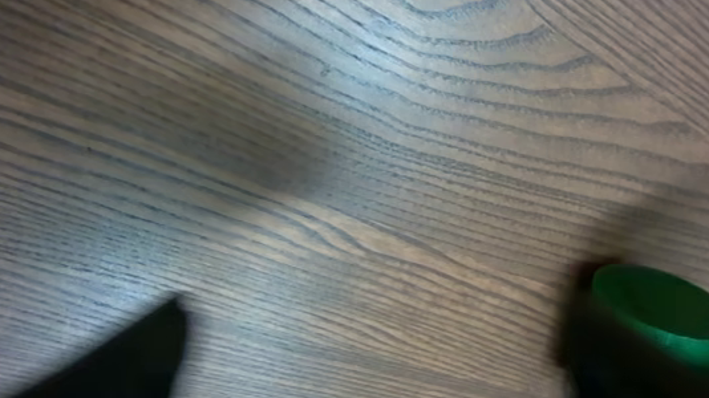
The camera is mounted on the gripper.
Operator: Which way should the end effector shift to line up with the green-lidded bottle near <663, 304>, left or right?
Robot: right
Operator: how much further forward from the gripper tips to the green-lidded bottle near <663, 304>
Answer in inches. Digits only.
Robot: 4.0
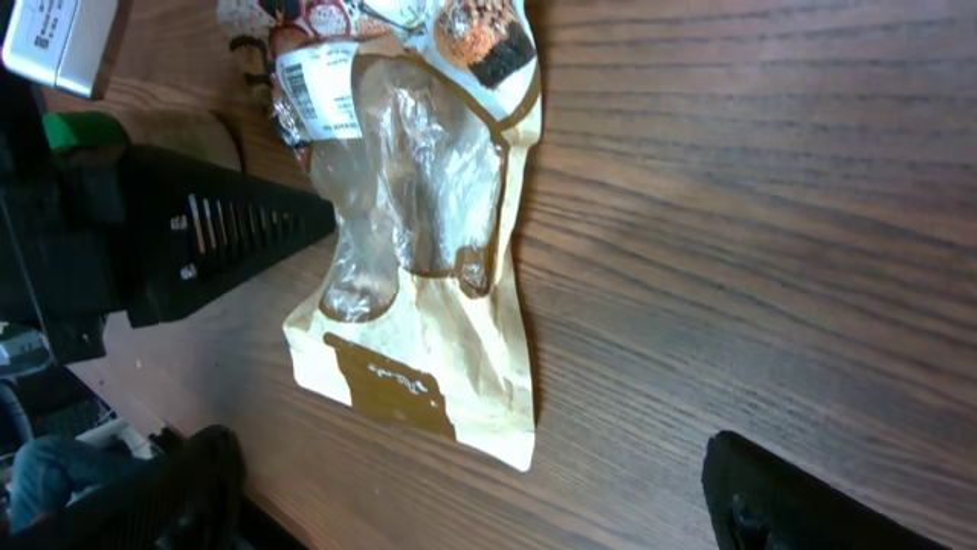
Operator: Which way should the end effector shift to line up with the barcode label near <313, 69>, left or right?
Robot: left
Operator: how much further forward from the gripper tips to the packet near <391, 81>
Answer in inches. Digits only.
Robot: 5.6
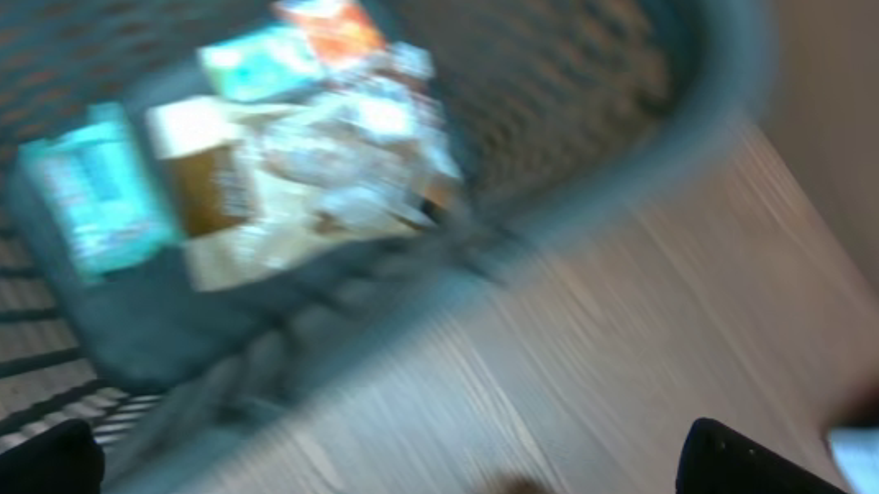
Operator: Which way should the end effector shift to line up with the basket near <601, 59>, left or right?
Robot: right
Operator: how much further forward from the gripper tips to the basket near <601, 59>
Answer in inches. Digits only.
Robot: 9.2
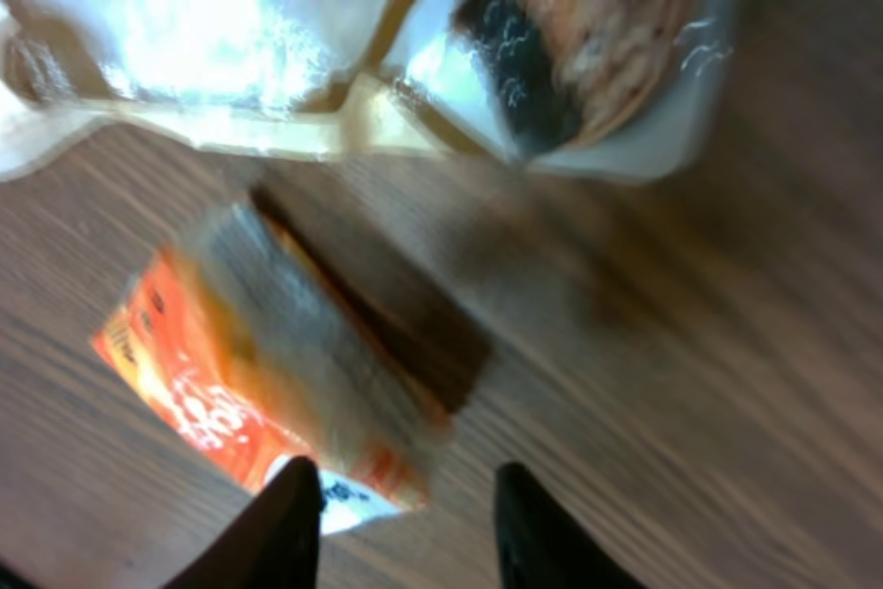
Operator: Which way should the end effector shift to line up with the packet near <234, 341>, left or right?
Robot: left
Operator: how much further forward from the gripper tips to the packet near <234, 341>
Answer in inches. Digits only.
Robot: 0.9
